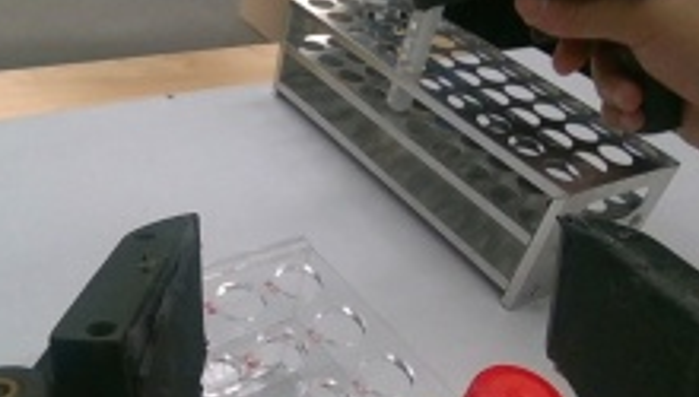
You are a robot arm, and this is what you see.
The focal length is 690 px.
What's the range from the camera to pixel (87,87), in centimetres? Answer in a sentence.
The z-distance from the camera to pixel (87,87) is 50.0 centimetres.

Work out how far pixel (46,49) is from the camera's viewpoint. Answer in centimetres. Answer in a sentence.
The distance from the camera to pixel (46,49) is 203.4 centimetres.

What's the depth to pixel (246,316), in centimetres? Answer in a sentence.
The camera is separated from pixel (246,316) by 22.0 centimetres.

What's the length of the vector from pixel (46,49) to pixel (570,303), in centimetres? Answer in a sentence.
As the crow flies, pixel (46,49) to pixel (570,303) is 219.7 centimetres.

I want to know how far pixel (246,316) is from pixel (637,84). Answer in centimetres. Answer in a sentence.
The actual distance between pixel (246,316) and pixel (637,84) is close to 22.4 centimetres.

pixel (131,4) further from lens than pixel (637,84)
yes

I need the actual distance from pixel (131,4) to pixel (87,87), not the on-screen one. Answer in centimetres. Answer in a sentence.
In the real scene, pixel (131,4) and pixel (87,87) are separated by 210.8 centimetres, point to point.

